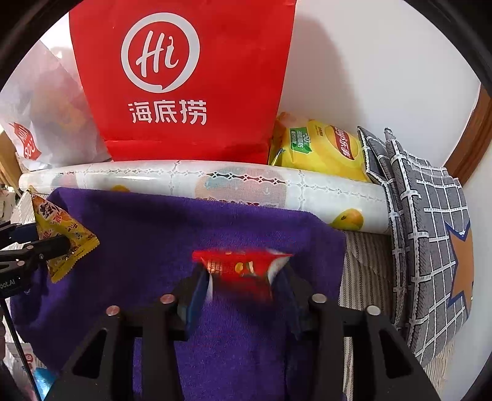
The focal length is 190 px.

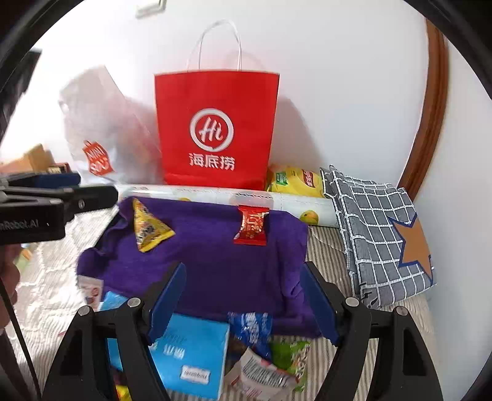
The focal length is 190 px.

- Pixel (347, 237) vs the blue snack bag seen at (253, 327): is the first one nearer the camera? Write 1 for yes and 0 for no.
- 0
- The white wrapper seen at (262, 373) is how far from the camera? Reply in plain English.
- The depth is 0.143 meters.
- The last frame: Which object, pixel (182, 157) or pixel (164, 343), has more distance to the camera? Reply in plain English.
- Pixel (182, 157) is more distant.
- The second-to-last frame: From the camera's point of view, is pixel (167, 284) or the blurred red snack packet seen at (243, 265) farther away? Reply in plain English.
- That's pixel (167, 284).
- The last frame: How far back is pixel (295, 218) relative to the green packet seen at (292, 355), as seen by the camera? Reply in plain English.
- Just about 0.185 meters.
